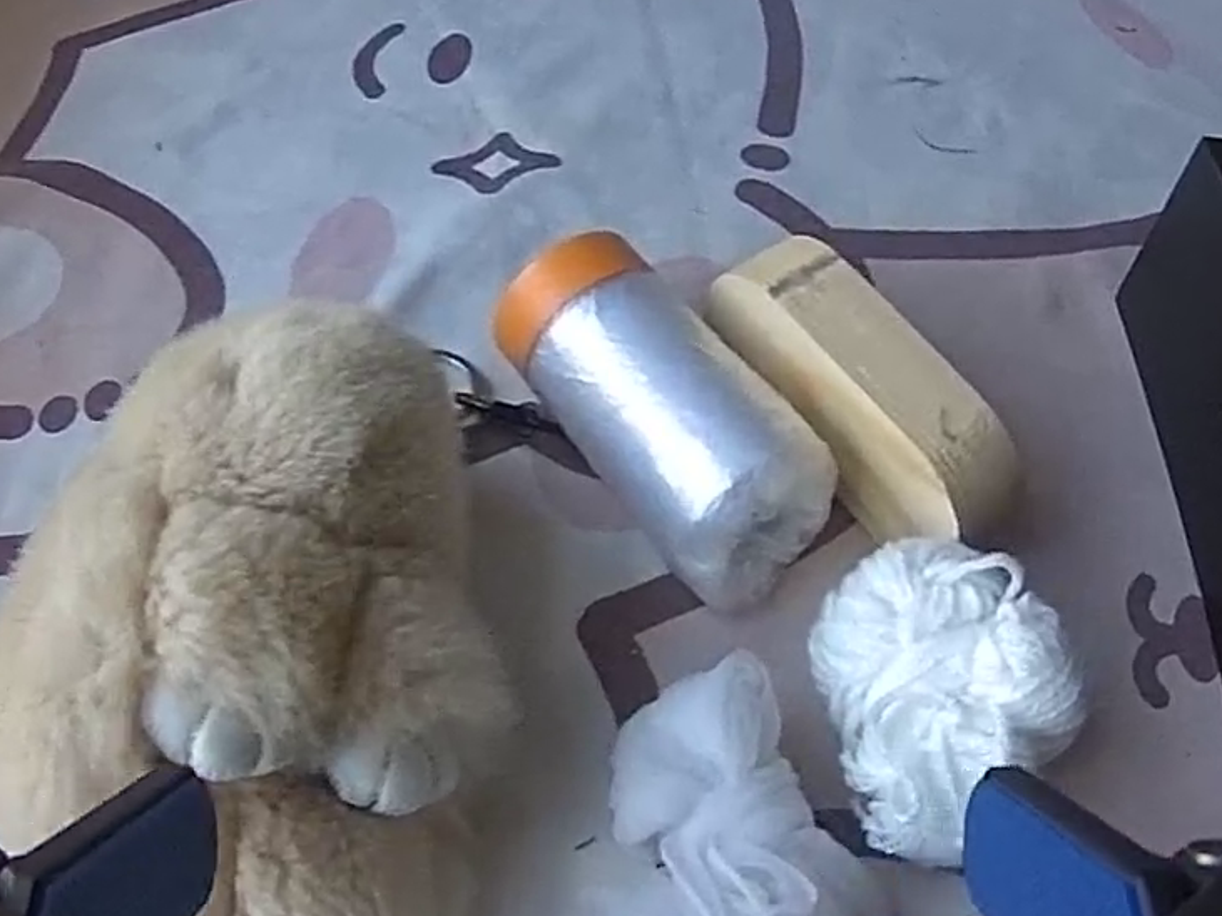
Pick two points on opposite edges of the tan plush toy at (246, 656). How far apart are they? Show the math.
Actual span ~ 10.6 cm
Opposite edges: (2, 597), (519, 724)
Span in pixels = sqrt((519 - 2)**2 + (724 - 597)**2) = 532 px
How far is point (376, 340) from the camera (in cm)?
25.7
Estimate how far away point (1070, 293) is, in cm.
35.7
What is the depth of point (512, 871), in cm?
27.0
